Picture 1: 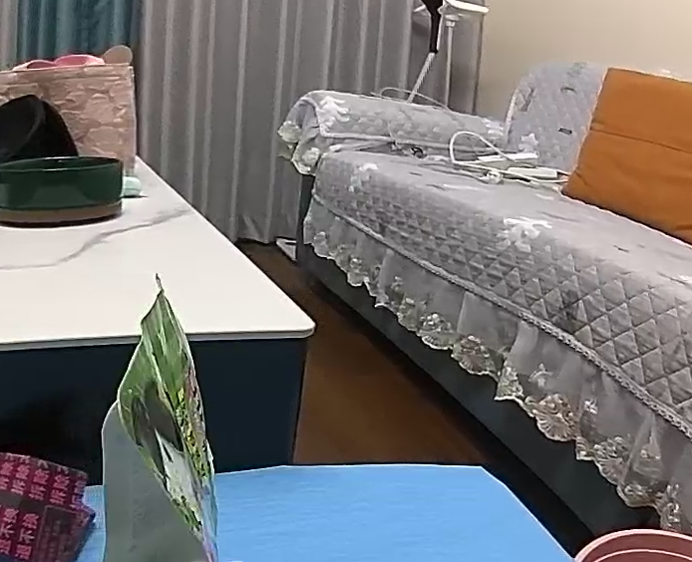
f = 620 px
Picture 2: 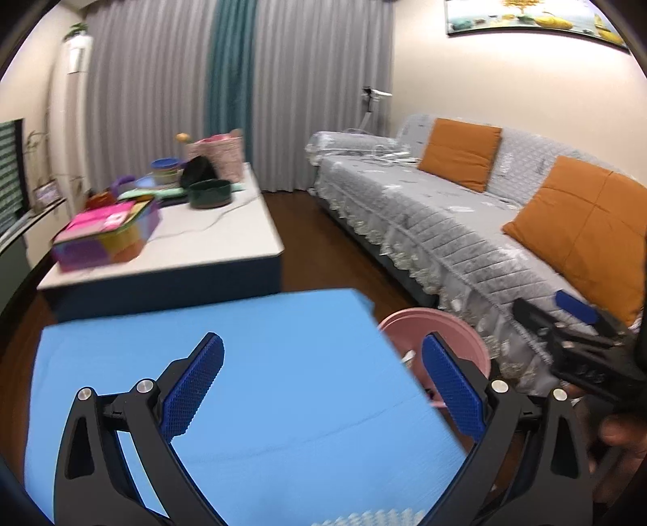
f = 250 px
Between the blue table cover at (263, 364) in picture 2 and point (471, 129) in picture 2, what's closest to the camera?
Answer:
blue table cover at (263, 364) in picture 2
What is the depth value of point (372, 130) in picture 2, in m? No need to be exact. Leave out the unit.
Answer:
2.1
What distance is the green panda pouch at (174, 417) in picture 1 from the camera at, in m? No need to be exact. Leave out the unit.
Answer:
0.1
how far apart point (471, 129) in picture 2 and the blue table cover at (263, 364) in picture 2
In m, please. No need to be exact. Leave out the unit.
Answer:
1.5
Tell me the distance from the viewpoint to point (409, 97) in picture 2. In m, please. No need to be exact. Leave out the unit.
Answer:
1.8
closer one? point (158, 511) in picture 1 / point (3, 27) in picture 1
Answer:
point (158, 511) in picture 1
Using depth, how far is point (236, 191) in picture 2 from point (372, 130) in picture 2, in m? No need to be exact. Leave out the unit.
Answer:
1.8
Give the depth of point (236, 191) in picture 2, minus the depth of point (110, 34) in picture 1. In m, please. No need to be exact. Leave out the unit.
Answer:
-1.1
